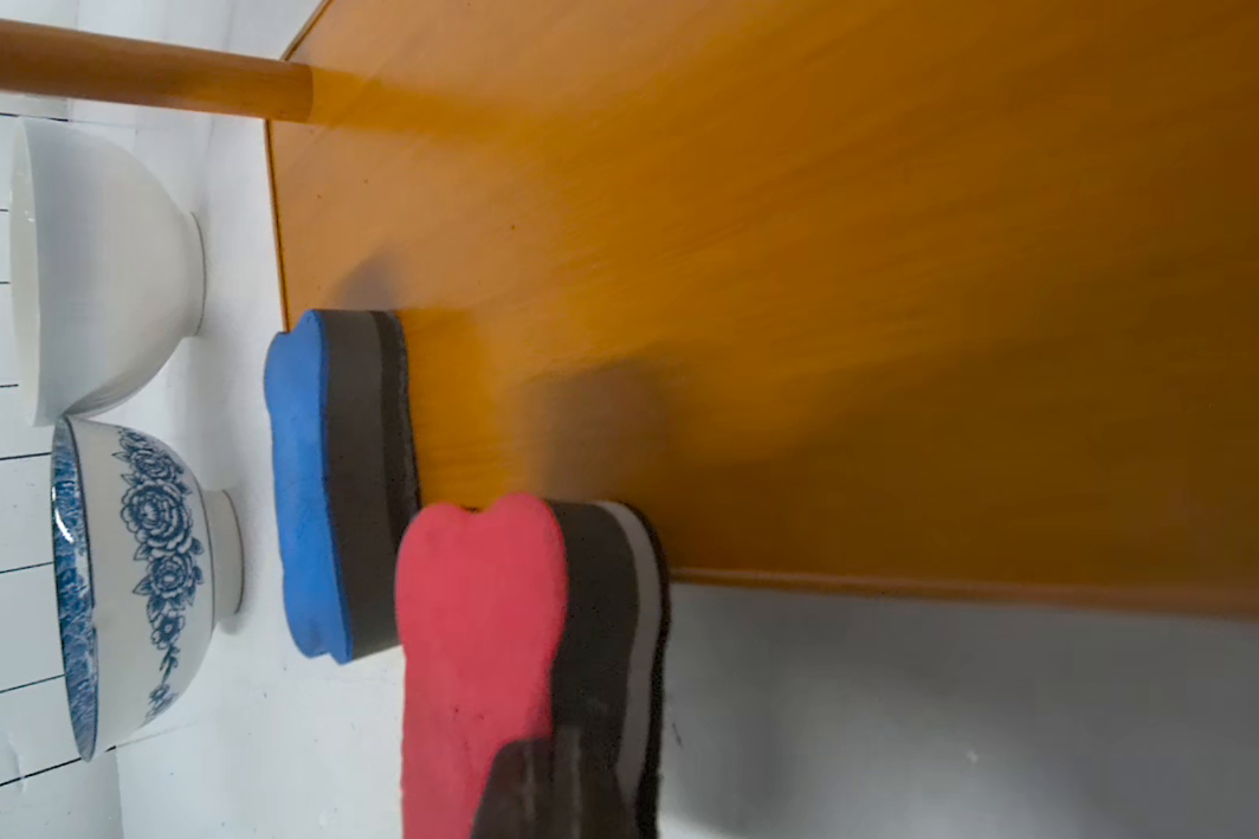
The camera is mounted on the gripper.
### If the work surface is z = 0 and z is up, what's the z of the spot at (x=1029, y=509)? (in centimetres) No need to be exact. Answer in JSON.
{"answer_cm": 0}

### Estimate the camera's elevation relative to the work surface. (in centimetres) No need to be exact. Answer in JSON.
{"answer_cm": 9}

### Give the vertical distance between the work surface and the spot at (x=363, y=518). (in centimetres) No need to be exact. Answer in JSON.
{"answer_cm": 2}

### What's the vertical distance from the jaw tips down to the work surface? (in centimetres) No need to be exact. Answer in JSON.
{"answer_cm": 4}

